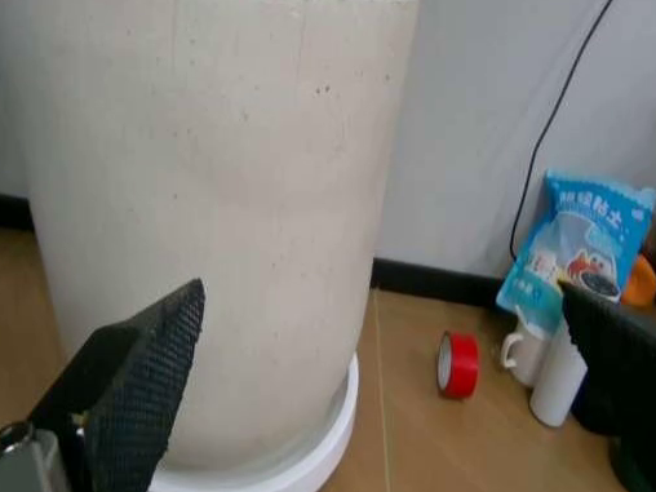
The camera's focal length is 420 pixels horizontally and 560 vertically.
Prompt: Tell me the width of the red tape roll in the real world. Measure in inches. Digits only.
Response: 3.0

Prompt: Which is further into the scene, the red tape roll or the big white plant pot?
Response: red tape roll

